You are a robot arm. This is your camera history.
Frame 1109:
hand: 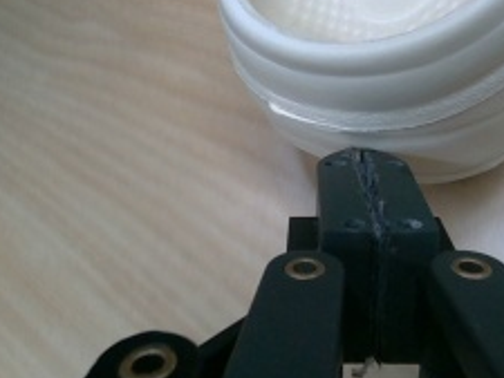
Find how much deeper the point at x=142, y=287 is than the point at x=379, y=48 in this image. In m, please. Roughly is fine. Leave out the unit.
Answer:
0.08
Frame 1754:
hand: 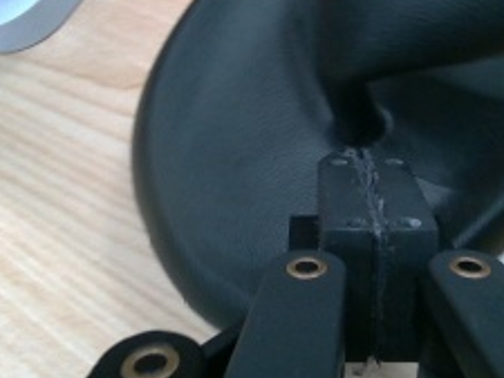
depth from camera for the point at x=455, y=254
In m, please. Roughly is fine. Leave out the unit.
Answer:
0.07
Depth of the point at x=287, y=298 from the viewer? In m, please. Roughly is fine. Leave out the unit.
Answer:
0.07
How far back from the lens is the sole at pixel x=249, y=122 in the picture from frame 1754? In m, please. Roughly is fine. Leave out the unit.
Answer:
0.12
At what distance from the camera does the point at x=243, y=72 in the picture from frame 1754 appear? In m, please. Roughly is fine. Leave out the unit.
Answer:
0.13
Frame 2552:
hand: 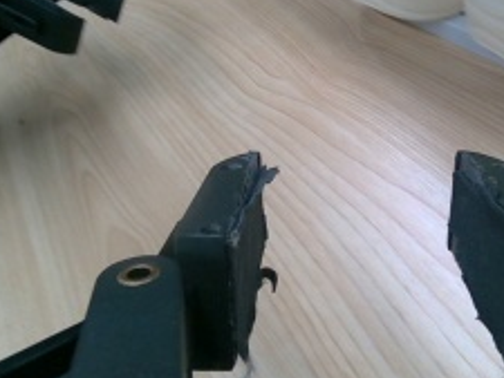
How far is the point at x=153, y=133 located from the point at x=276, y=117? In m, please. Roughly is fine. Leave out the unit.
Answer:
0.09
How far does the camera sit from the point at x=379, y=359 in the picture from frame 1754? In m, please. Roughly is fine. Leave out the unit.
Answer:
0.08
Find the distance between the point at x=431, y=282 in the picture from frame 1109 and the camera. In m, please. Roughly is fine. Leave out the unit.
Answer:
0.07
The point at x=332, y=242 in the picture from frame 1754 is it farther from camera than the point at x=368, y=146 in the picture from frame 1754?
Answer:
No.
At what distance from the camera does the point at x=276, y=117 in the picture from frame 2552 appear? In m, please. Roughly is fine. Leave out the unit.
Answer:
0.27
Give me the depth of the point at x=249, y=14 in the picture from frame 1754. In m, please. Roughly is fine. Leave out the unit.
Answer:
0.14
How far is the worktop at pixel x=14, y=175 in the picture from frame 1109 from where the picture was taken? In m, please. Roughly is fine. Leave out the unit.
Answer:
0.20
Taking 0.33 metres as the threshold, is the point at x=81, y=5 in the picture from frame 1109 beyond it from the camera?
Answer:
No.
